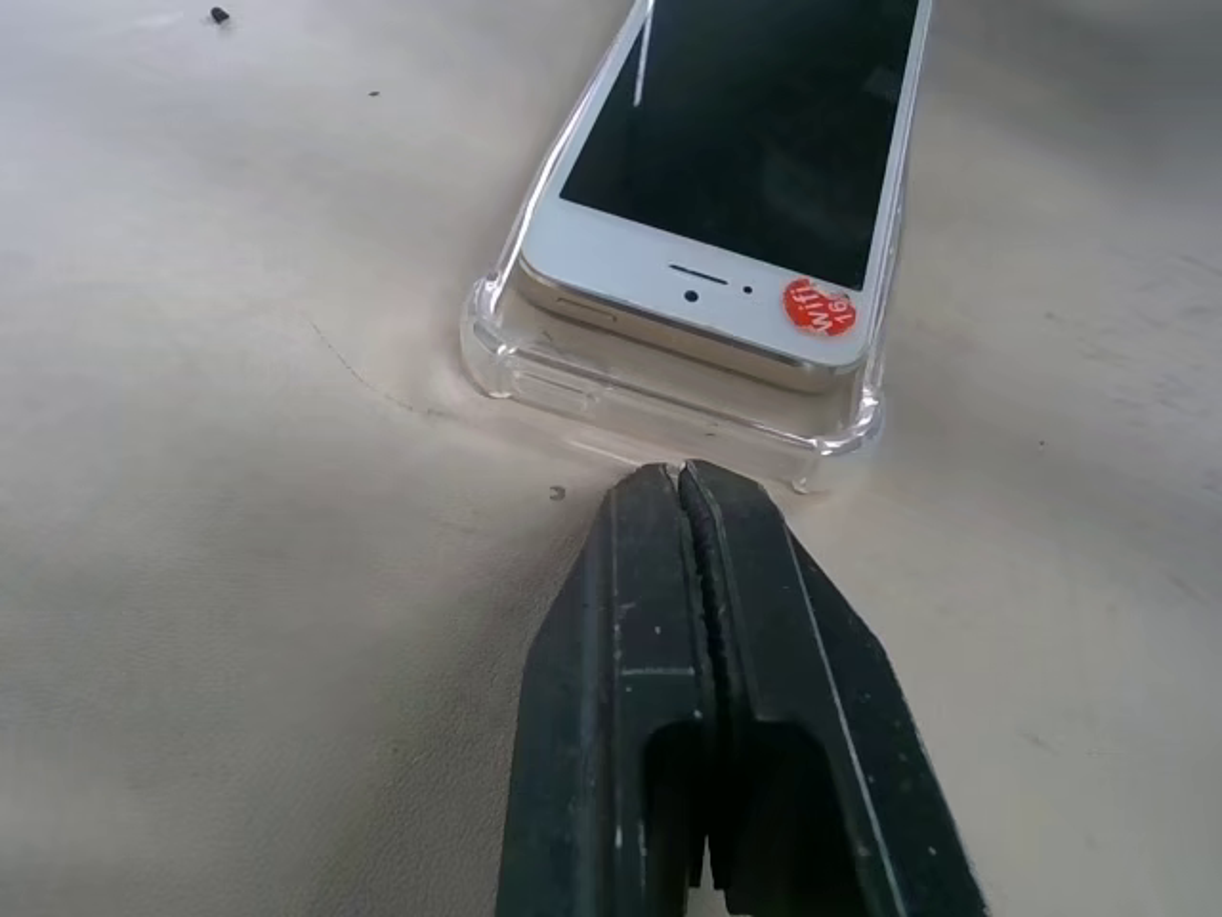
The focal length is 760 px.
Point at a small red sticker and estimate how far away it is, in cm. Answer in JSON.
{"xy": [821, 314], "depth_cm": 10.6}
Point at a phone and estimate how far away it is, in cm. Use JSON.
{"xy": [715, 220], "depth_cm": 11.4}
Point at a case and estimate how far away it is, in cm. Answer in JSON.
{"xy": [659, 405], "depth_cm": 10.6}
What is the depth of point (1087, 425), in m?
0.120
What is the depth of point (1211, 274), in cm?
14.1
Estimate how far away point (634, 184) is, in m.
0.115
